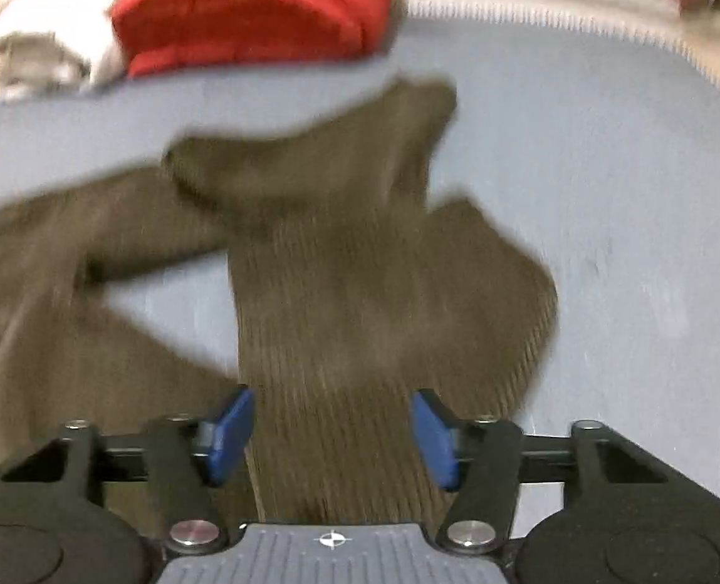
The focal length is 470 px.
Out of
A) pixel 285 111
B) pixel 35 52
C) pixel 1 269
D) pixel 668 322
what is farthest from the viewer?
pixel 35 52

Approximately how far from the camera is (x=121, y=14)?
0.80m

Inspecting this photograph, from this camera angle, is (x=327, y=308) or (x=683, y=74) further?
(x=683, y=74)

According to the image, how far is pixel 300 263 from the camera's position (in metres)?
0.40

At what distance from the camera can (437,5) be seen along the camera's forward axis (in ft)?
3.46

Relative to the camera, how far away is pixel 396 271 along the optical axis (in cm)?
38.9

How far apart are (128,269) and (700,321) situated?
54.1 cm

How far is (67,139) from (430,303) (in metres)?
0.72

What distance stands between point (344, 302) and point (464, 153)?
0.28 m

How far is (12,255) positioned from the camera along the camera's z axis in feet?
1.46

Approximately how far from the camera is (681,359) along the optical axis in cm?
32.3

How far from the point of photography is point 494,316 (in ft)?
1.14

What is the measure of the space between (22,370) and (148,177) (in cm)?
30.2

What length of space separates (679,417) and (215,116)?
706 mm

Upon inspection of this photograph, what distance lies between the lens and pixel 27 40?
0.89 m

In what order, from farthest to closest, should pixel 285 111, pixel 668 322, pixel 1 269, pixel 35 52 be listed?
1. pixel 35 52
2. pixel 285 111
3. pixel 1 269
4. pixel 668 322

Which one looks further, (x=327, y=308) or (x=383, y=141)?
(x=383, y=141)

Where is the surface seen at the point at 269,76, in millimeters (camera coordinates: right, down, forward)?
(-158, -384, 766)

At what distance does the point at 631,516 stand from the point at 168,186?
1.797 ft

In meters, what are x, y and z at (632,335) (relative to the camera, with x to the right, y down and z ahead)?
(0.227, 0.037, 0.344)

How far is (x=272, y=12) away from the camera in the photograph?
771 millimetres

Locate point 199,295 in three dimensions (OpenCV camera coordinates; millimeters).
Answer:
(-142, 3, 402)

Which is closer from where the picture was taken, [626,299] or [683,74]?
[626,299]
